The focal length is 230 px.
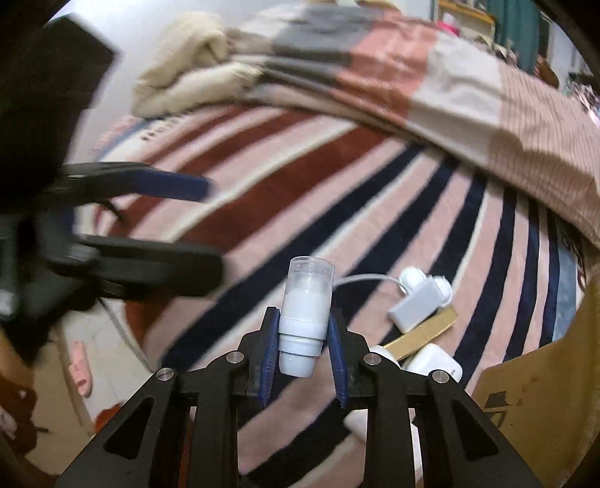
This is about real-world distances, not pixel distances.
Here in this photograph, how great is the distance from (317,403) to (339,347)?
11.6 centimetres

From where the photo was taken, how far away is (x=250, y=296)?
216mm

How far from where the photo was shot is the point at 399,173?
315mm

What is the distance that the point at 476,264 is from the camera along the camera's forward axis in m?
0.22

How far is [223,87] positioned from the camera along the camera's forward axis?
16.80 inches

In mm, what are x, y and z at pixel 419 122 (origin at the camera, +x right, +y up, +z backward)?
(217, 242, -325)

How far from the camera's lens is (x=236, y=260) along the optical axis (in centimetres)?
23.8

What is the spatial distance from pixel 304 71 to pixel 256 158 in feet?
0.86

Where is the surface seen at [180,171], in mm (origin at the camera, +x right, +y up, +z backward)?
(-200, 143, -335)

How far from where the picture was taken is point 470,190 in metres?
0.30

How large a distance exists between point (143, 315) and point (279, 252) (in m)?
0.17

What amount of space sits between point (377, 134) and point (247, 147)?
242 mm

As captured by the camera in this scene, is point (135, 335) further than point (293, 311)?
Yes

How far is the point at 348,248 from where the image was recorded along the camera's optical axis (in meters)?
0.24

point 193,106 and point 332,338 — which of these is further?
point 193,106

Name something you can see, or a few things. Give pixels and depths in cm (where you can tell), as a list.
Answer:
- clear cap (306, 311)
- cardboard box (540, 397)
- gold box (423, 334): 17.5 cm
- striped blanket (394, 209): 27.2 cm

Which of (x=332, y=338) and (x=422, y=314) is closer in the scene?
(x=332, y=338)

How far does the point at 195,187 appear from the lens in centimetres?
12.7
